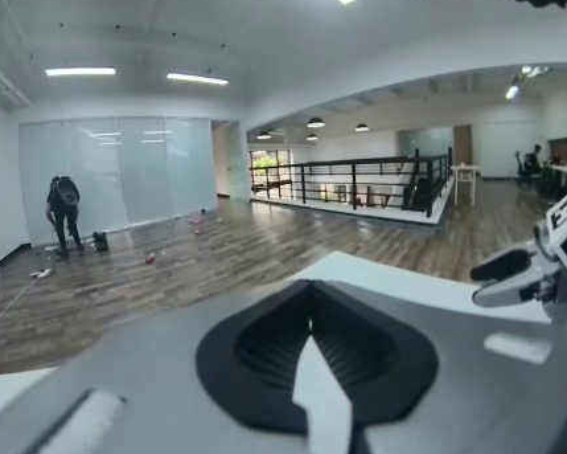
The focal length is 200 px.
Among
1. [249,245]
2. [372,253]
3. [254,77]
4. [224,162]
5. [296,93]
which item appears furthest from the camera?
[224,162]

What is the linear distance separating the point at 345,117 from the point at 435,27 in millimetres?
2913

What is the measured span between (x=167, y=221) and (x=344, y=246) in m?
3.30

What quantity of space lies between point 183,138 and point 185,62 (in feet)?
5.04

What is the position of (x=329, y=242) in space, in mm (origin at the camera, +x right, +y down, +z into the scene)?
(530, 192, 2299)

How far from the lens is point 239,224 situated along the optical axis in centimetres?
326.4

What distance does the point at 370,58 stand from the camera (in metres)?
1.99

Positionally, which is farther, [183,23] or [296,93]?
[296,93]

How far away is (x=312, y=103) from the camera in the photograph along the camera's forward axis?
2946 mm

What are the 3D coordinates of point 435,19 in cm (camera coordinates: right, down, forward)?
(181.8, -242.8, 119.0)

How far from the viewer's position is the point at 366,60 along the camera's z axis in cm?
204.0

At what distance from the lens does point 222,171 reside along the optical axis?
17.450ft

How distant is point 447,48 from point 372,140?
265.0cm

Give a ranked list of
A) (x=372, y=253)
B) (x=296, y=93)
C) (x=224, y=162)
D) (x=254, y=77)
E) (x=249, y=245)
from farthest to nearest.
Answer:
(x=224, y=162), (x=254, y=77), (x=296, y=93), (x=249, y=245), (x=372, y=253)

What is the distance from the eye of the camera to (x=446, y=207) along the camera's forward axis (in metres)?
2.81

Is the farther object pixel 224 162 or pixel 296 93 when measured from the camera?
pixel 224 162

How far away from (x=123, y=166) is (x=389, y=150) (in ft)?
17.45

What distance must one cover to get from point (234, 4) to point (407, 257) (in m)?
3.87

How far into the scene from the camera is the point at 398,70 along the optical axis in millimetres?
1813

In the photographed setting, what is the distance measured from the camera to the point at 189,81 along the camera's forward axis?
3.34 metres

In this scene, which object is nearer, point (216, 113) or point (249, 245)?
point (249, 245)

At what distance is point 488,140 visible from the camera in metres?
3.10

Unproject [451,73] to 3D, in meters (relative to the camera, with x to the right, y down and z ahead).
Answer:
(1.930, -1.688, 1.402)
